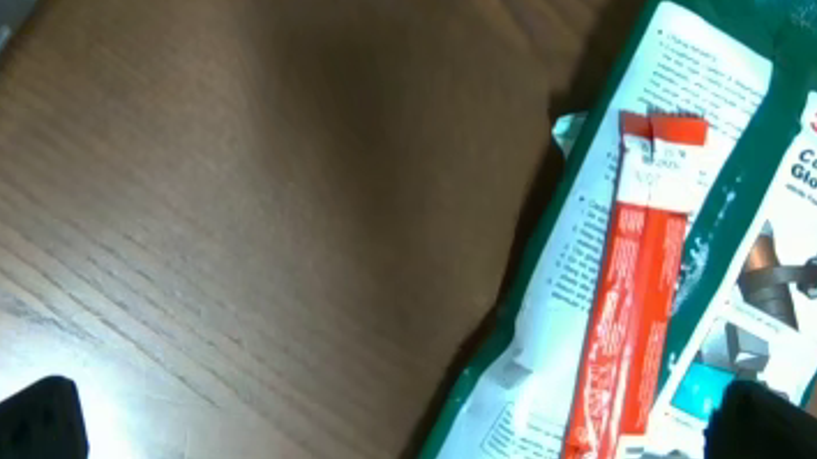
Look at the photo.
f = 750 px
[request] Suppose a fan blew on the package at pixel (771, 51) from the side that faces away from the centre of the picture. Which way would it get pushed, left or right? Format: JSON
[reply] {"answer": "left"}
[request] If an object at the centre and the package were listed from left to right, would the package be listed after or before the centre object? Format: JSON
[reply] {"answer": "after"}
